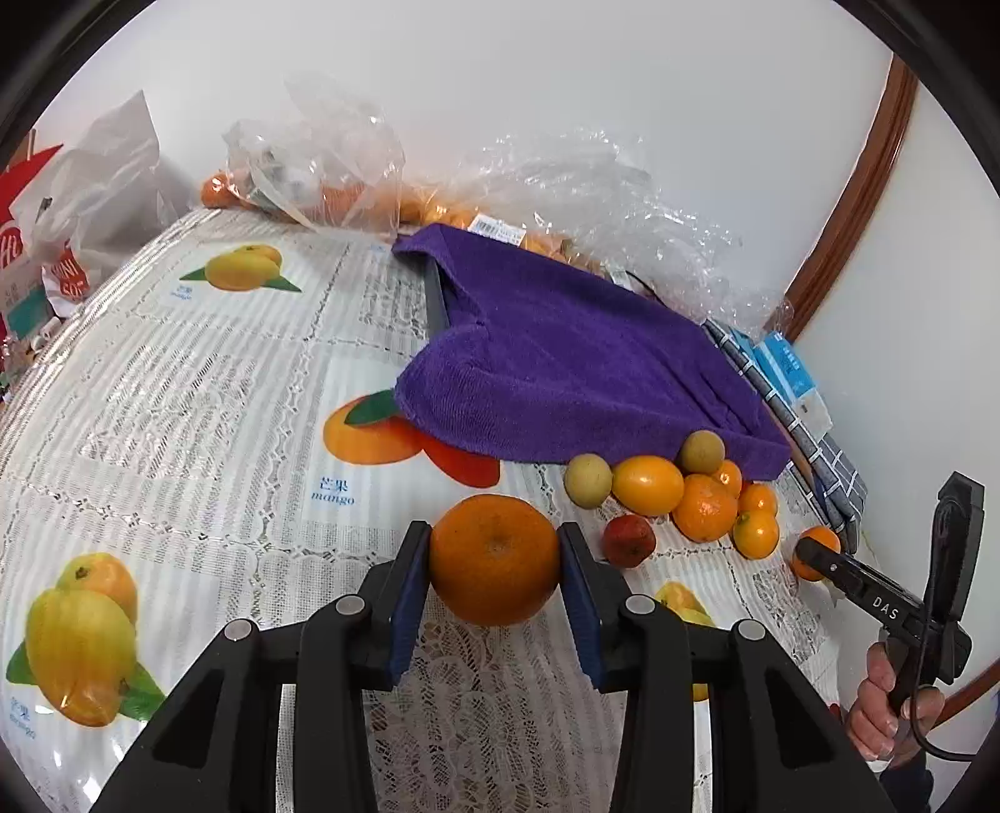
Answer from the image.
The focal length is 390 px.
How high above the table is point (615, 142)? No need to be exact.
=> Roughly 185 mm.
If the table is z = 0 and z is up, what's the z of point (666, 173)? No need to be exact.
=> Roughly 186 mm.
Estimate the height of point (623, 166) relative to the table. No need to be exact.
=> Roughly 159 mm.
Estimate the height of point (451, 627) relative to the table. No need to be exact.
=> Roughly 0 mm.
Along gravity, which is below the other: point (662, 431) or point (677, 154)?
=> Point (662, 431).
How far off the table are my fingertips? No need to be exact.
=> Roughly 19 mm.
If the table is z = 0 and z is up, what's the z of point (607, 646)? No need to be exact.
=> Roughly 65 mm.
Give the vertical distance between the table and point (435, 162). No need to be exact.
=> Roughly 64 mm.
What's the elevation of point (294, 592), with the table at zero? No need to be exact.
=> Roughly 0 mm.
